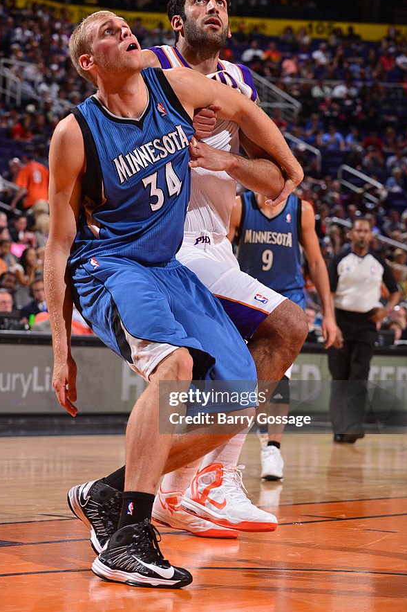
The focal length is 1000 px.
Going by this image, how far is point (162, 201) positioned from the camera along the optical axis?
3.72 meters

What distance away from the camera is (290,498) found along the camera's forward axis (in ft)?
19.1

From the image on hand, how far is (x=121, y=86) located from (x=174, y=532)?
2064 millimetres

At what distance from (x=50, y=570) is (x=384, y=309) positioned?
7.03 metres

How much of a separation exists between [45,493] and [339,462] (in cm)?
306

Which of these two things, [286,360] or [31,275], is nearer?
[286,360]

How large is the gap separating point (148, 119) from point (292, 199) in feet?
12.2

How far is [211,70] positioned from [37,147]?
1294cm

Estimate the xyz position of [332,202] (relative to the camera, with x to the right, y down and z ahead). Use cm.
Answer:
(274, -220, 2124)

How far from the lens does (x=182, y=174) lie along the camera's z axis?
12.4 feet

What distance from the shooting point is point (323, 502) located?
5674 mm

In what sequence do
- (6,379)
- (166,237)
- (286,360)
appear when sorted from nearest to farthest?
(166,237), (286,360), (6,379)

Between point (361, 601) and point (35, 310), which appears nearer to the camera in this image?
point (361, 601)

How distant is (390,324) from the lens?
13.6 meters

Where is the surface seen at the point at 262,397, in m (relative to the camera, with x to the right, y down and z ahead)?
(0.26, 0.40, 4.37)

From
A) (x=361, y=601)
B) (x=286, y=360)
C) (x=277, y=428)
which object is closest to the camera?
(x=361, y=601)

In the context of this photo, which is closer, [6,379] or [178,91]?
[178,91]

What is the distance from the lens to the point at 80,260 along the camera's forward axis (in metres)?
3.73

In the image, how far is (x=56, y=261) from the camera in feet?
12.1

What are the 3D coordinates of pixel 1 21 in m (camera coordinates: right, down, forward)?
(-4.70, -6.62, 23.16)

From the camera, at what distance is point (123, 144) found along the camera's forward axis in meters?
3.67

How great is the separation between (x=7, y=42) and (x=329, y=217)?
27.0 feet

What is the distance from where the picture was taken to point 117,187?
3647 millimetres
